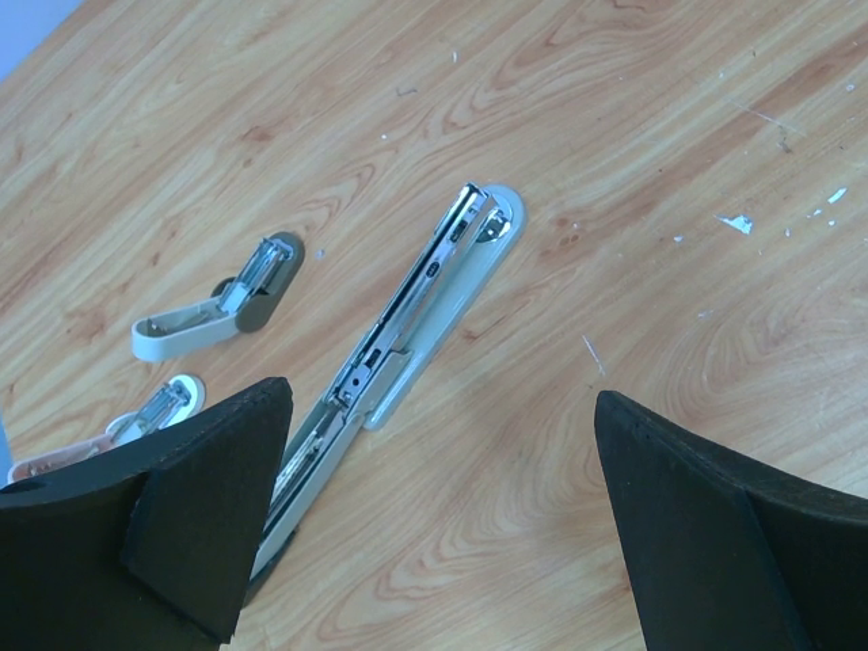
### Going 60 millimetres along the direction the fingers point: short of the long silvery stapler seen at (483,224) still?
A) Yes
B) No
A

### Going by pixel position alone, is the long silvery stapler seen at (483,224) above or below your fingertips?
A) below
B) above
B

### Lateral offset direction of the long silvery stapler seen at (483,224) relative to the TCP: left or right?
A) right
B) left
A

